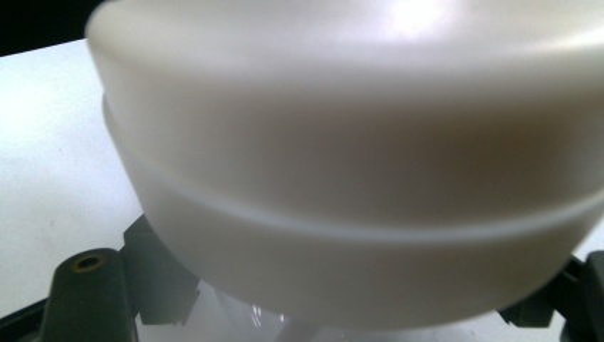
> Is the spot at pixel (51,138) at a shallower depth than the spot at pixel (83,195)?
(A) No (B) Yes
(A) No
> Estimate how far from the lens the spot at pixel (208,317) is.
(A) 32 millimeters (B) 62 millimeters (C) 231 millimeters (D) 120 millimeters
(D) 120 millimeters
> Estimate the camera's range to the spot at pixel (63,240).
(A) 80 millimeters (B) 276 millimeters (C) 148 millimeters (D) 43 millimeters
(C) 148 millimeters
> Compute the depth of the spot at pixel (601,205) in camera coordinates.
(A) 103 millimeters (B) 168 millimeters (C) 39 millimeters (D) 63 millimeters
(B) 168 millimeters
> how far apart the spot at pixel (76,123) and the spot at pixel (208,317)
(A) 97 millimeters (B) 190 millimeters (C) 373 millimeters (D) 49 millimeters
(B) 190 millimeters
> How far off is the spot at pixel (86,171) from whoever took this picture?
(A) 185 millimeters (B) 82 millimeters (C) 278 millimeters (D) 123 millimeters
(A) 185 millimeters
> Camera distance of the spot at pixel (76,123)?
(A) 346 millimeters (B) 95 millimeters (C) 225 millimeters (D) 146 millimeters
(C) 225 millimeters
